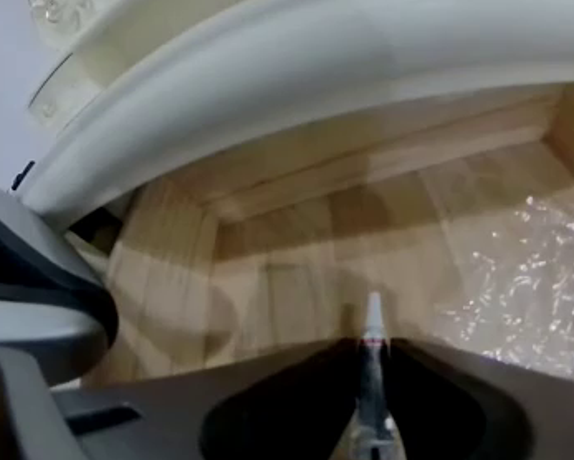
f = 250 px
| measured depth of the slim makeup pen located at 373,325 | 0.11 m. |
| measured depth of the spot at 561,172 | 0.10 m. |
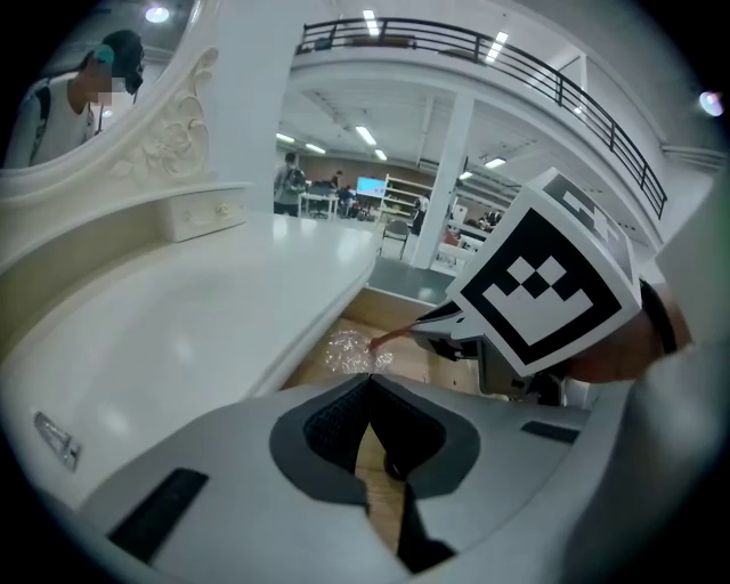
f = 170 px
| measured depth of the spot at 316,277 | 0.18 m. |
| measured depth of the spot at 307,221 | 0.41 m. |
